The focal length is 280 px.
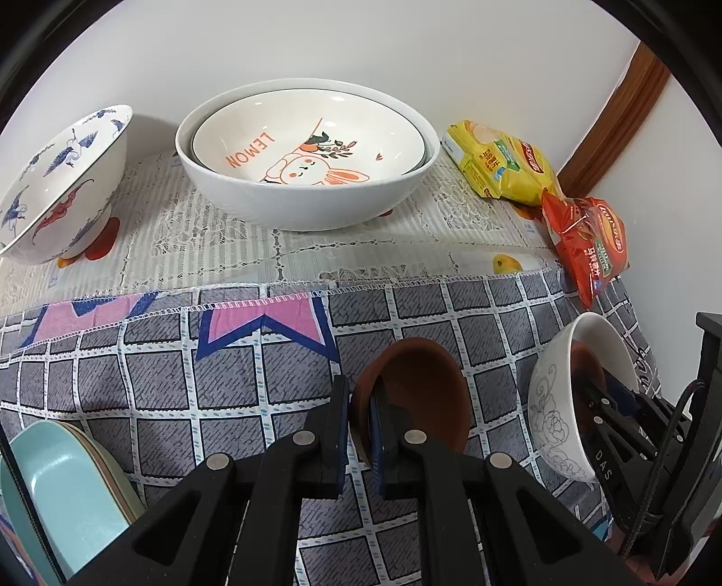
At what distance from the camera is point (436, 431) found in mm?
131

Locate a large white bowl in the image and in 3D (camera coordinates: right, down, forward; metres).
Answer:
(253,198), at (-0.053, -0.060, 0.128)

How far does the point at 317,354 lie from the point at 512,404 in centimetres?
13.9

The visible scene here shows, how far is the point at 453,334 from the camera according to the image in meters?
0.177

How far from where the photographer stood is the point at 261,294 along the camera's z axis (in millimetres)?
156

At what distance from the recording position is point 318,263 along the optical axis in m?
0.176

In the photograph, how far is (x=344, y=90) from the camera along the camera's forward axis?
0.210 m

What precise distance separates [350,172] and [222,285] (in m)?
0.143

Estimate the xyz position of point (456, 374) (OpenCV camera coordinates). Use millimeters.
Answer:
(51, 31, 133)

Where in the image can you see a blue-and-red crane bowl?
[59, 189]

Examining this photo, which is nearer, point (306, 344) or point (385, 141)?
point (306, 344)

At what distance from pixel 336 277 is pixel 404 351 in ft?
0.233

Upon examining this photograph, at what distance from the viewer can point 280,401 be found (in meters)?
0.142

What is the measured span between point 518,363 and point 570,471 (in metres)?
0.093

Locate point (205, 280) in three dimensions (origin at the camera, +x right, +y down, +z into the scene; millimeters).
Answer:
(-100, -22, 164)

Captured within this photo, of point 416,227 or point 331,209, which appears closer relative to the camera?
point 331,209

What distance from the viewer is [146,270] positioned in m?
0.157

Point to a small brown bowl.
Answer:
(417, 397)

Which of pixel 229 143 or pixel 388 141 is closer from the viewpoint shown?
pixel 229 143

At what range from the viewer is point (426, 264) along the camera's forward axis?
193 millimetres
